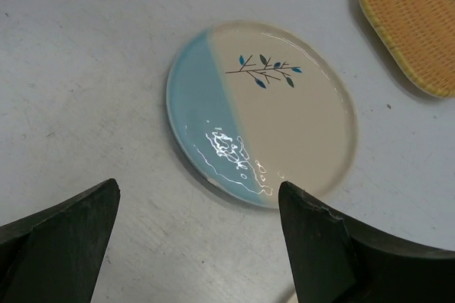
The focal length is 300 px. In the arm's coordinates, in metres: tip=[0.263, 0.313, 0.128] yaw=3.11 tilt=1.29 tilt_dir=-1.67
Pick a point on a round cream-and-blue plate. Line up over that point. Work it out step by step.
Round cream-and-blue plate: at (261, 115)
Going straight down, the gripper lands at: (169, 224)
Error right in the image ~ 0.085 m
Error up in the image ~ 0.111 m
Image right, in the arm's axes = (cos(yaw), sin(yaw)) = (cos(3.11), sin(3.11)) = (-1.000, 0.032)
Image up, in the arm's axes = (-sin(yaw), cos(yaw)) = (-0.032, -1.000)
Move = error right * image right + error up * image up = 0.085 * (-1.000, 0.032) + 0.111 * (-0.032, -1.000) = (-0.089, -0.108) m
New position = tip + move = (0.263, 0.313) + (-0.089, -0.108) = (0.174, 0.205) m
Distance to move = sqrt((-0.089)**2 + (-0.108)**2) = 0.140 m
Lined up to begin with (within 0.02 m)? 0.140 >= 0.02, so no
